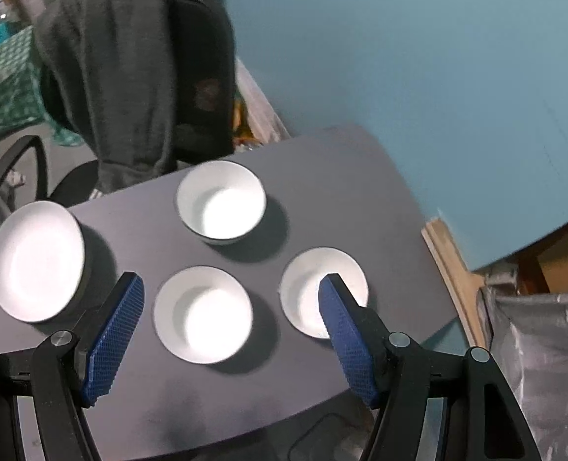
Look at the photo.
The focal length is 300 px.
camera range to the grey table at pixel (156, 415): 11 inches
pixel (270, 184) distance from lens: 16 inches
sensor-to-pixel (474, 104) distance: 11 inches
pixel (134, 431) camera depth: 10 inches
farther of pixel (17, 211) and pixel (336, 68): Pixel (336, 68)
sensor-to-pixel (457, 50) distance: 11 inches
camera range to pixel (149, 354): 12 inches
